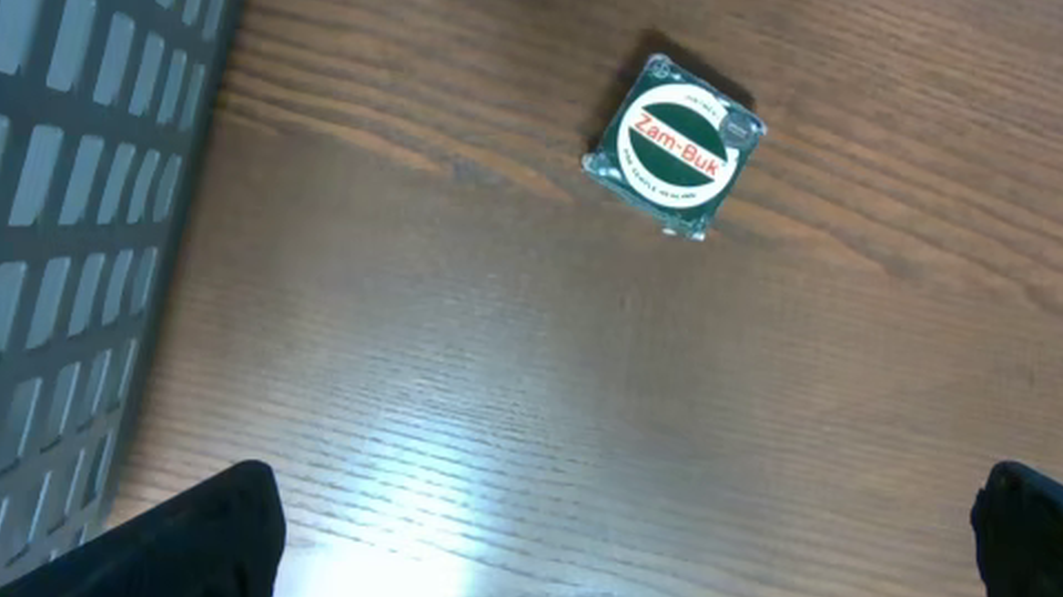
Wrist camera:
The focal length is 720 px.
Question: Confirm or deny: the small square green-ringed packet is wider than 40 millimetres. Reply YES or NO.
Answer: YES

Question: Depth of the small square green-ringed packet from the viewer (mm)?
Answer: The small square green-ringed packet has a depth from the camera of 325 millimetres.

